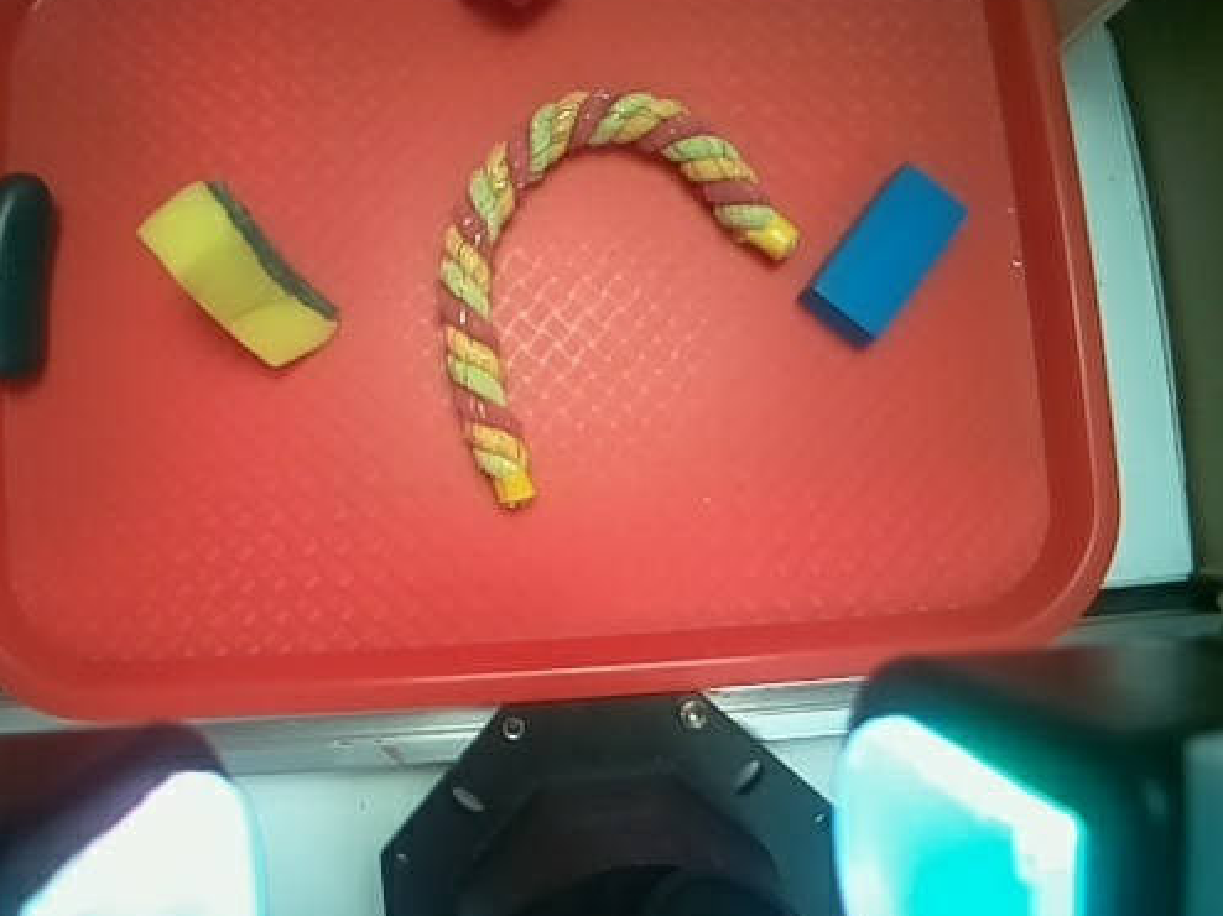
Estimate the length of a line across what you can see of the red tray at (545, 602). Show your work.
Real size ≈ 24.1 cm
Edges: (505, 18), (537, 696)
Size in pixels = √((537 - 505)² + (696 - 18)²) = 679 px
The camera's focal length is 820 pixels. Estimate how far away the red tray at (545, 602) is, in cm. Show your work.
Distance from the camera = focal length × real size / size in pixels = 820 × 24.1 / 679 = 29.1 cm
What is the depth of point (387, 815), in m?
0.278
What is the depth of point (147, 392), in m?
0.284
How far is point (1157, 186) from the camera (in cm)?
29.0
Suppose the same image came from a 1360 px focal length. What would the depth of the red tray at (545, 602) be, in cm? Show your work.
Distance from the camera = focal length × real size / size in pixels = 1360 × 24.1 / 679 = 48.3 cm
